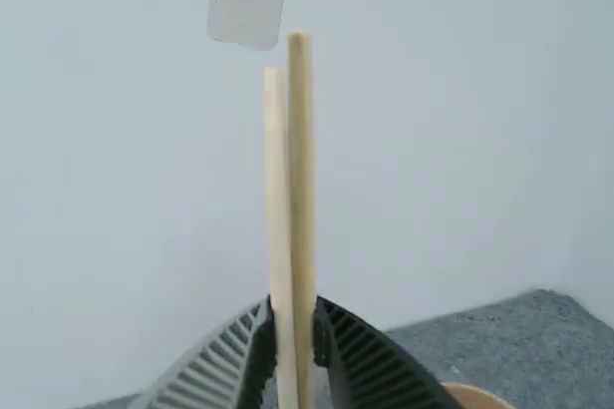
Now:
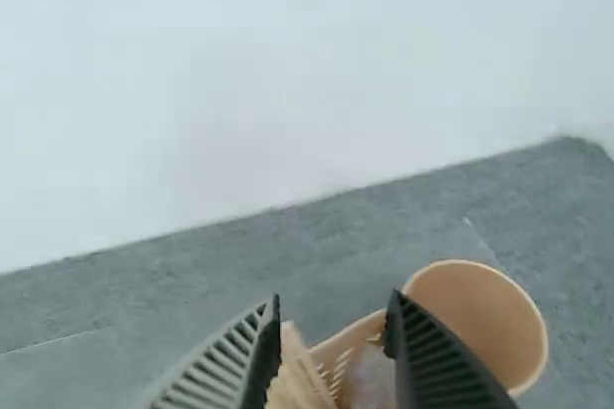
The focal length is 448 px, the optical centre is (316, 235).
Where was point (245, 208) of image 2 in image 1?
hidden
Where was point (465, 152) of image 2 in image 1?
[444, 304]
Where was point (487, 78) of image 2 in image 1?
[452, 235]
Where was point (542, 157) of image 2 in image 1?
[517, 308]
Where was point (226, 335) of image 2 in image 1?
on the gripper
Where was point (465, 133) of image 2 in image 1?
[441, 285]
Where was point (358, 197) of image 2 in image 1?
hidden
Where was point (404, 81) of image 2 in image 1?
[377, 237]
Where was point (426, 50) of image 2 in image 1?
[393, 211]
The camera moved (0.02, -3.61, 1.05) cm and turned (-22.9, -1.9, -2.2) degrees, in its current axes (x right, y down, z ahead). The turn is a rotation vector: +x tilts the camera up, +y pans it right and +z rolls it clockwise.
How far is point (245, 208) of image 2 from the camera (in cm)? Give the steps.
In image 1: hidden, so can't triangulate
Depth ≈ 50.6 cm
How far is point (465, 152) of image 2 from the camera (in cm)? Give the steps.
In image 1: (444, 304)
Lens distortion: small
With the camera's turn undone = (444, 304) rotated by (22.9, 1.9, 2.2) degrees = (463, 127)
Shift in y = 127 - 152 = -25 px
Pixels from centre = 127 - 235 = -108 px
Depth = (focal length * move down - pixels from centre * move ahead) / shift = (448 * (-3.61) - (-108) * 1.05) / (-25) = (-1617.28 - (-113.4)) / (-25) = -1503.88 / (-25) = 60.2 cm
